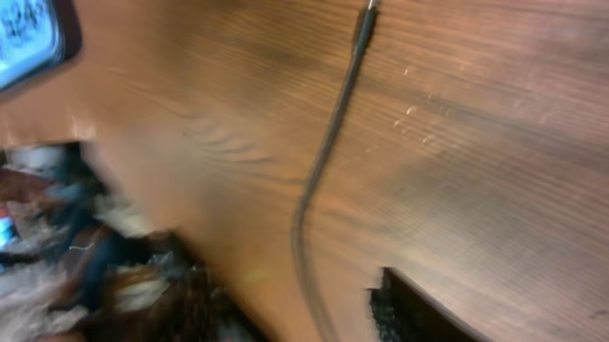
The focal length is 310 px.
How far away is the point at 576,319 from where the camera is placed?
0.153 meters

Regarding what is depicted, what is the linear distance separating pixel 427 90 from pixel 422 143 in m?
0.031

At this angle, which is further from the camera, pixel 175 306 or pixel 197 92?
pixel 197 92

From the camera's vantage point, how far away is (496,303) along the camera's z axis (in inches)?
6.93

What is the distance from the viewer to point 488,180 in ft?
0.543

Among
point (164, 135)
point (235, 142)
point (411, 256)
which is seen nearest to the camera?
point (411, 256)

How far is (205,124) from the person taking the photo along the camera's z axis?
340 mm

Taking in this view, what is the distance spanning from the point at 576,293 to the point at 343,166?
5.64 inches

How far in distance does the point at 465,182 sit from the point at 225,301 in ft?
1.003

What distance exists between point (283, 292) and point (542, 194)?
236 millimetres

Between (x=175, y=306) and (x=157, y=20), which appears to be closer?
(x=175, y=306)

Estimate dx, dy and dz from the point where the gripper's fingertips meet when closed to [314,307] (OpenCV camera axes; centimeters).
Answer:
(1.2, 9.1, 18.6)

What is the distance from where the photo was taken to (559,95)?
5.47 inches

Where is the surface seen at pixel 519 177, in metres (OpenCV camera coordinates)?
(0.111, 0.004, 0.156)

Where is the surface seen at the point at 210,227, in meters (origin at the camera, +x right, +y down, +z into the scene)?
(-0.112, 0.071, 0.380)

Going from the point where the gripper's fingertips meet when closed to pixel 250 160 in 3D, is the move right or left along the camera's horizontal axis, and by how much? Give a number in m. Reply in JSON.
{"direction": "left", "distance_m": 0.049}

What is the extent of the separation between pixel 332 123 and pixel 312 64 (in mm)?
47

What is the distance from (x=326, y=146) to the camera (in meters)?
0.233

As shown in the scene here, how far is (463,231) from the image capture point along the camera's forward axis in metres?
0.180

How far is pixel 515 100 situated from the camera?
15.0 cm

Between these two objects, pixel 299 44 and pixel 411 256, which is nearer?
pixel 411 256

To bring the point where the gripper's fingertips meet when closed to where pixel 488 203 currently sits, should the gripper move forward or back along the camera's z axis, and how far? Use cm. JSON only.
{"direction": "forward", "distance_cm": 7.3}

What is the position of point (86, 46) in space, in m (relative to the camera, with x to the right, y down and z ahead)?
(-0.386, -0.222, 0.547)

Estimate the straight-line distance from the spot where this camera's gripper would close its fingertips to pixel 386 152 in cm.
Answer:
12.9

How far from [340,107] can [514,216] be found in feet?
0.403

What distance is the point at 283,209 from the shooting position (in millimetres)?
281

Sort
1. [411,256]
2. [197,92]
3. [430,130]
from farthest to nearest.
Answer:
[197,92] > [411,256] > [430,130]
